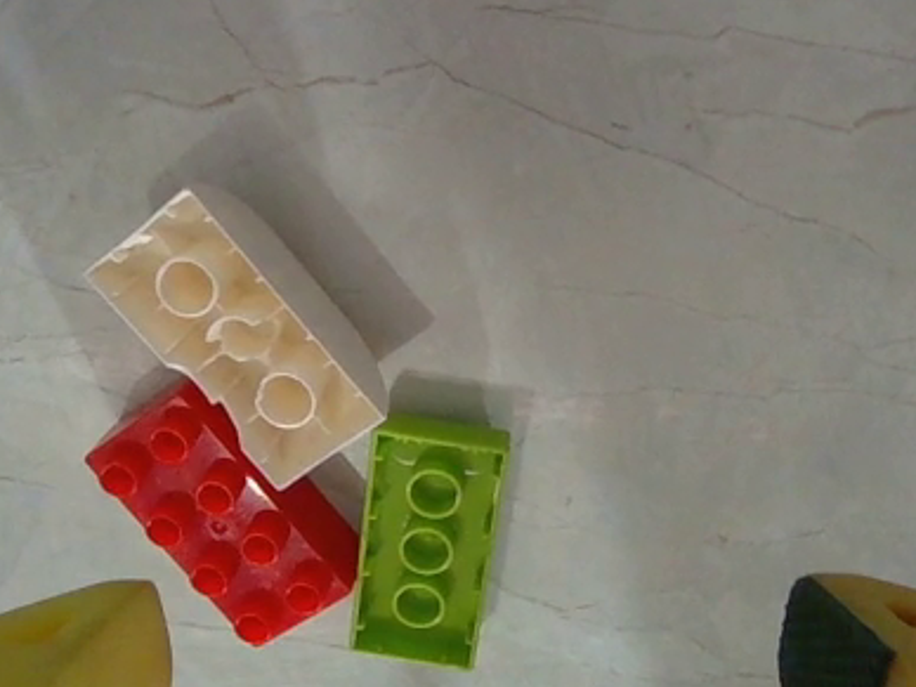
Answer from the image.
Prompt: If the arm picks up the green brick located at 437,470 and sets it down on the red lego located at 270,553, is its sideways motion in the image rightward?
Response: no

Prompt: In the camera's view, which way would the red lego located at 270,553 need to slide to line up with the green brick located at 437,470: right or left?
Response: right

